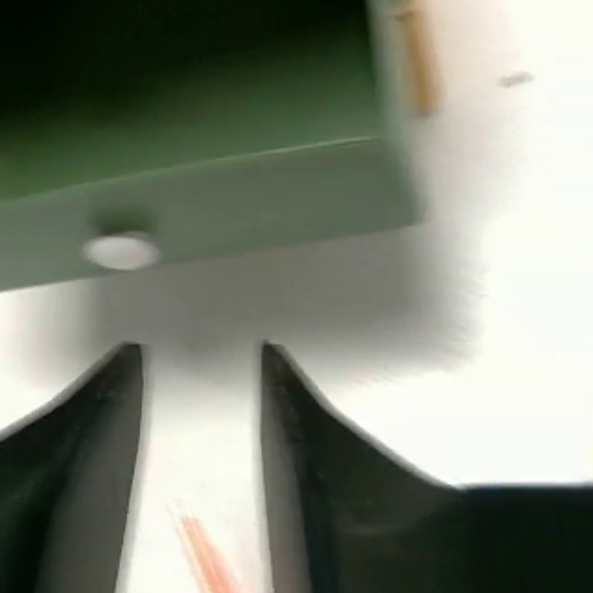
The green drawer near (196, 223) is located 8 cm from the end effector's fingertips.
